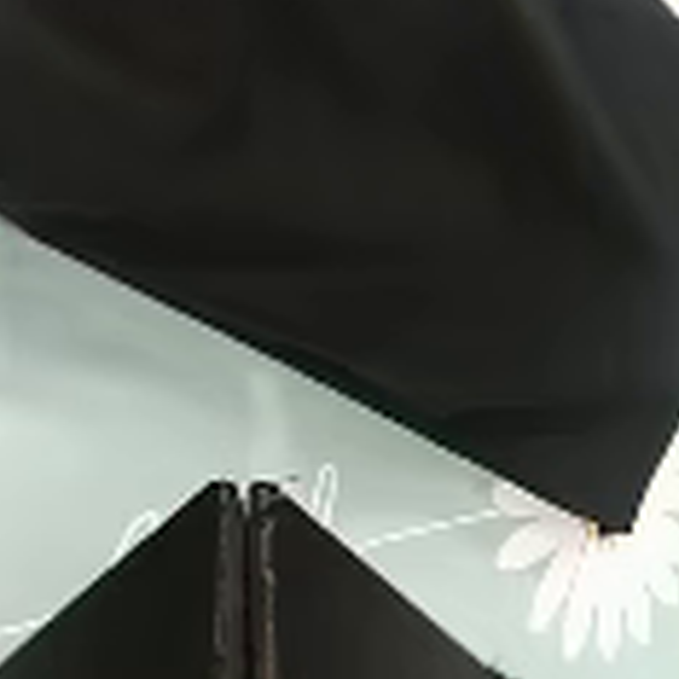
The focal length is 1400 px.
Is it point (368, 548) or point (8, 159) that's farther from the camera?
1) point (8, 159) 2) point (368, 548)

2)

Which sits in front relative to the camera, point (43, 594) or point (322, 403)?
1) point (322, 403) 2) point (43, 594)

2)

Q: distance between point (43, 594) and point (72, 304)?
1) 16.3 cm 2) 5.0 cm 3) 7.4 cm 4) 11.0 cm

3)

From where the camera is, is point (594, 26) the more distant one compared to point (107, 124)?
1) No 2) Yes

2)

Estimate the true distance between point (594, 26) and point (8, 159).
1) 13.2 cm 2) 7.5 cm 3) 23.1 cm 4) 4.3 cm

3)

